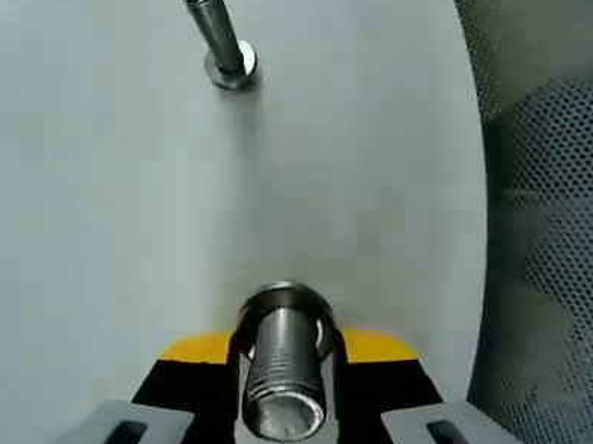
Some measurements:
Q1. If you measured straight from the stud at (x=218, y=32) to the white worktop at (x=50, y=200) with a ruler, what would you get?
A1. 12cm

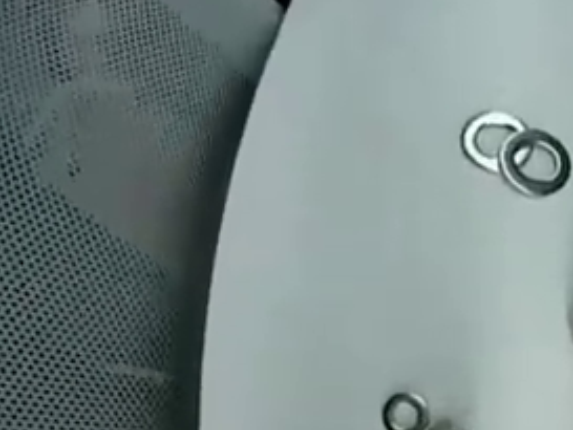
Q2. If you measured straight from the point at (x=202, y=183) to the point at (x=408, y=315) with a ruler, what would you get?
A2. 15cm

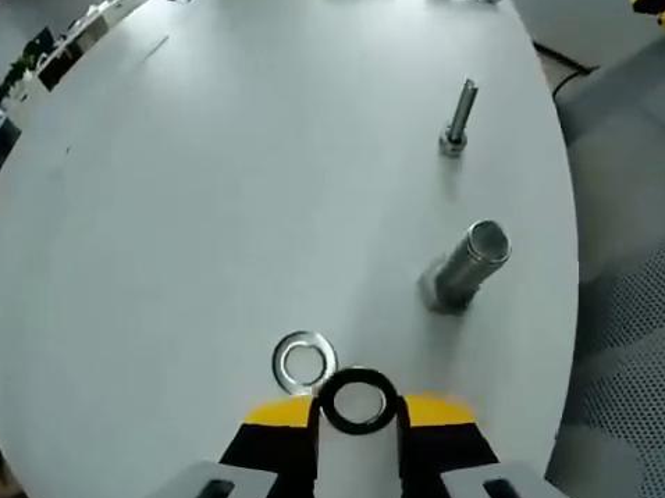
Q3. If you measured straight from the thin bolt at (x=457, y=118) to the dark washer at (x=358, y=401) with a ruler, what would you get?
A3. 18cm

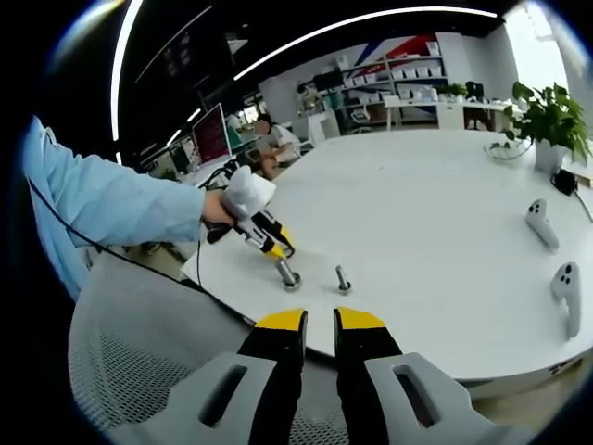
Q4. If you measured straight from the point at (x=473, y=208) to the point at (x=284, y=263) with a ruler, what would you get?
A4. 43cm

